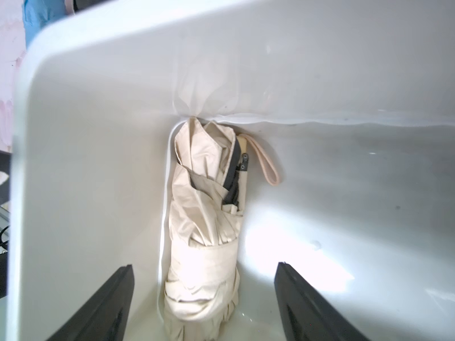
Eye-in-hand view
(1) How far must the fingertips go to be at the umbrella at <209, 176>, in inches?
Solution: About 2.9 inches
